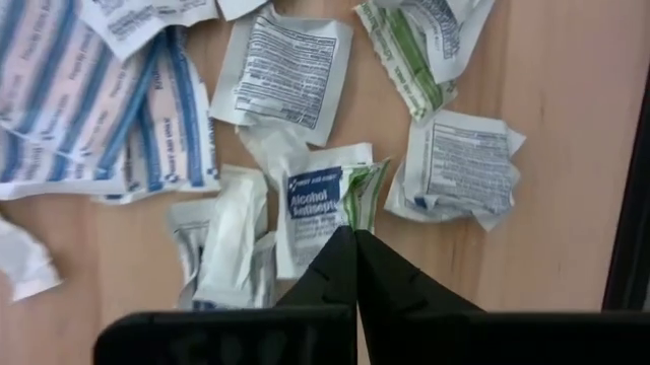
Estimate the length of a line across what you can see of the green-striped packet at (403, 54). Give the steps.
Actual size ≈ 1.7 cm
Edge pixels: (384, 65), (425, 43)
Apparent size = √((425 − 384)² + (65 − 43)²) = 47 px
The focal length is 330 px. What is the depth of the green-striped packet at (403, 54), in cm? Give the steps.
Depth = focal length × actual size ÷ apparent size = 330 × 1.7 ÷ 47 = 11.9 cm
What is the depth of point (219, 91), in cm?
12.8
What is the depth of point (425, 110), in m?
0.132
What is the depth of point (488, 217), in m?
0.136
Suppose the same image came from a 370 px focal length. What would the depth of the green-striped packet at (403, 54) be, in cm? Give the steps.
Depth = focal length × actual size ÷ apparent size = 370 × 1.7 ÷ 47 = 13.4 cm
